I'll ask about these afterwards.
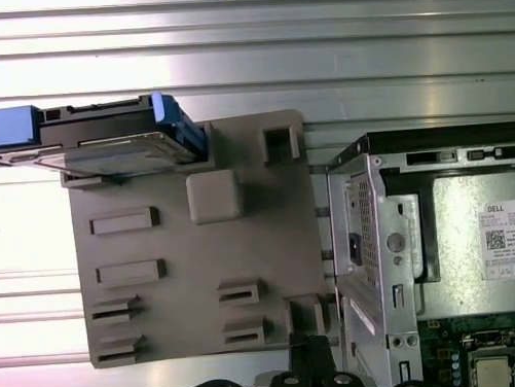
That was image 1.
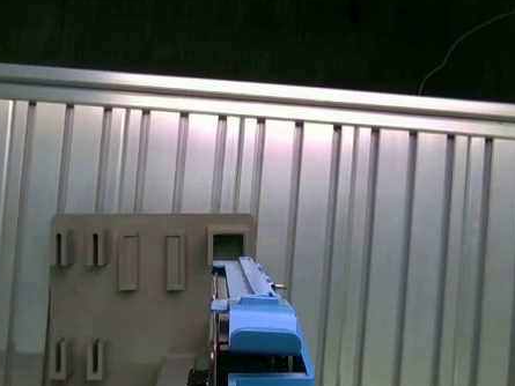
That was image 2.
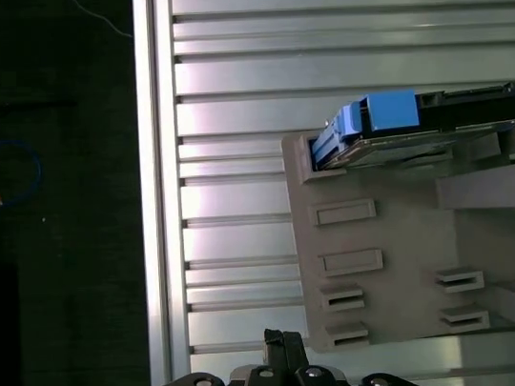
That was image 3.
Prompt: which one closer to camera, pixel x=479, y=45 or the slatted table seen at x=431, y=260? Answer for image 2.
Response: The slatted table seen at x=431, y=260.

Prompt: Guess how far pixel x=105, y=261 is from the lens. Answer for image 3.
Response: 1177 millimeters.

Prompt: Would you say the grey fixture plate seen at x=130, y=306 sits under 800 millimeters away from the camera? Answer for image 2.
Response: Yes.

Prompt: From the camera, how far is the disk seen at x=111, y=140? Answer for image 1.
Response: 228 millimeters.

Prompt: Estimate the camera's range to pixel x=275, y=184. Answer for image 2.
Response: 473 millimeters.

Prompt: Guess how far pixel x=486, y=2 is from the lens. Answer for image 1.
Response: 370 millimeters.

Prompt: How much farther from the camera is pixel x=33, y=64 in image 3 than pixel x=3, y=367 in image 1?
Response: 819 millimeters.

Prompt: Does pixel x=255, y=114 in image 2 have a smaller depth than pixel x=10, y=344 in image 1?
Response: No.

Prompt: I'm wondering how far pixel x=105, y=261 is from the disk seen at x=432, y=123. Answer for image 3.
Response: 1153 millimeters.

